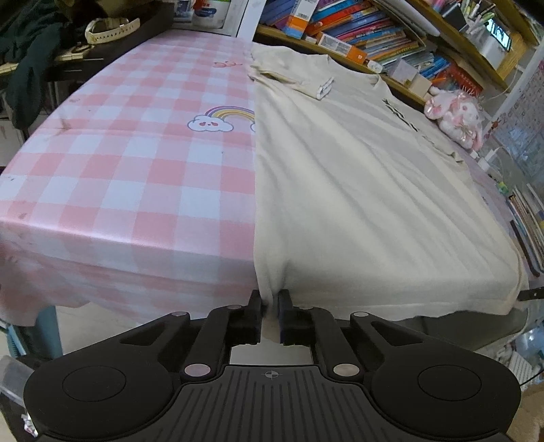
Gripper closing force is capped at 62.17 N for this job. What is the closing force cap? The closing force is capped at 62.17 N.
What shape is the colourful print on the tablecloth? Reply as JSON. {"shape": "rainbow arch with clouds"}
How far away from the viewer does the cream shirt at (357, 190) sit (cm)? 20.9 cm from the camera.
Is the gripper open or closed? The gripper is closed, with its two black tips together at the hem of the pale cloth.
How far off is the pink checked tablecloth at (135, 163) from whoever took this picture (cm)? 15.5 cm, roughly.
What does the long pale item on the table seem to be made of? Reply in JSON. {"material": "fabric"}
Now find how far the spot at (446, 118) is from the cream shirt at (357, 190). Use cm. Roughly 65.9 cm.
